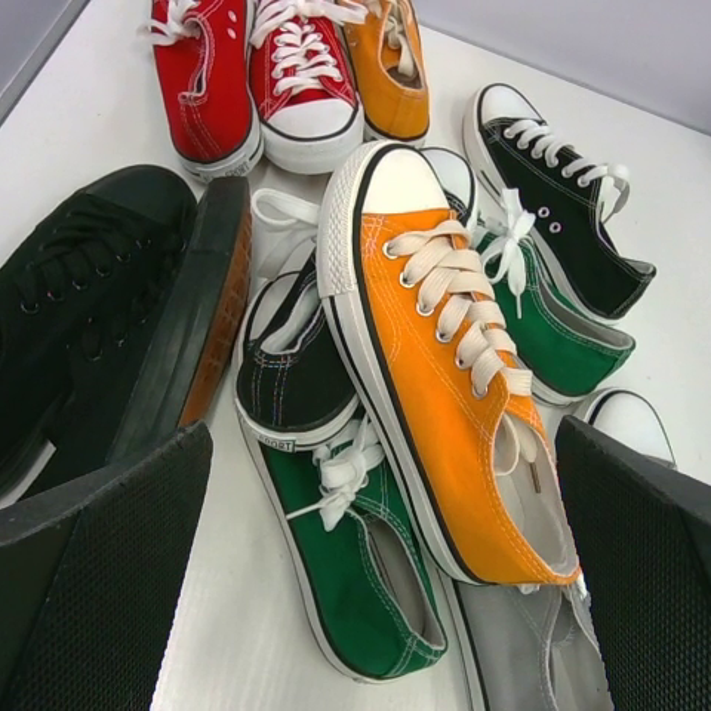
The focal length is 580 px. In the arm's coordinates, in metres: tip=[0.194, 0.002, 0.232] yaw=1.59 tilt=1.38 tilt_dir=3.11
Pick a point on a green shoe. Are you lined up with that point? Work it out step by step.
Green shoe: pixel (354, 556)
Going straight down, the gripper lands at: (276, 565)
Offset right in the image ~ 0.037 m
Offset up in the image ~ 0.000 m
Image right, in the arm's axes = (cos(yaw), sin(yaw)) = (cos(1.59), sin(1.59)) = (-0.019, 1.000)
Image up, in the arm's axes = (-sin(yaw), cos(yaw)) = (-1.000, -0.019)
Move = offset right * image right + offset up * image up = 0.037 * (-0.019, 1.000) + 0.000 * (-1.000, -0.019) = (-0.001, 0.037) m
New position = tip + move = (0.194, 0.002) + (-0.001, 0.037) = (0.193, 0.039) m
Length of the move = sqrt((-0.001)**2 + 0.037**2) = 0.037 m
Lined up (within 0.02 m)? 0.037 >= 0.02, so no
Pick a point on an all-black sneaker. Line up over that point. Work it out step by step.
All-black sneaker: pixel (65, 341)
Going straight down, the gripper lands at: (276, 565)
Offset right in the image ~ -0.130 m
Offset up in the image ~ 0.104 m
Image right, in the arm's axes = (cos(yaw), sin(yaw)) = (cos(1.59), sin(1.59)) = (-0.019, 1.000)
Image up, in the arm's axes = (-sin(yaw), cos(yaw)) = (-1.000, -0.019)
Move = offset right * image right + offset up * image up = -0.130 * (-0.019, 1.000) + 0.104 * (-1.000, -0.019) = (-0.102, -0.132) m
New position = tip + move = (0.194, 0.002) + (-0.102, -0.132) = (0.092, -0.130) m
Length of the move = sqrt((-0.102)**2 + (-0.132)**2) = 0.167 m
Lined up before moving (within 0.02 m)? 0.167 >= 0.02, so no
